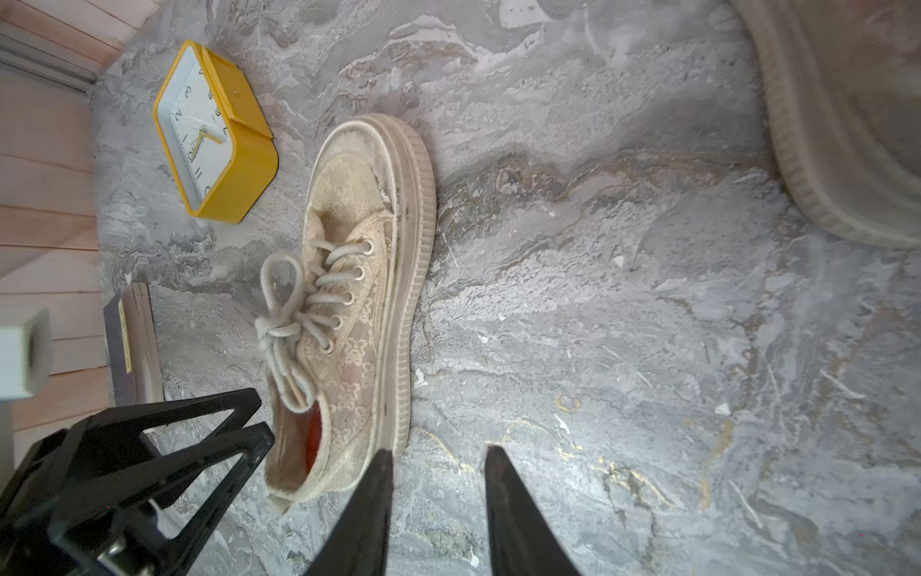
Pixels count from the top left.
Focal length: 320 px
[request] Which way — left or right — should the gripper slide to avoid the shoelace located at (x=283, y=325)?
[reply] right
[request] What should the robot do to move the yellow clock located at (x=212, y=126) to where the shoelace located at (x=283, y=325) is? Give the distances along the camera's left/right, up/down and forward/back. No need to be exact.
[reply] 12 cm to the right, 17 cm down, 10 cm back
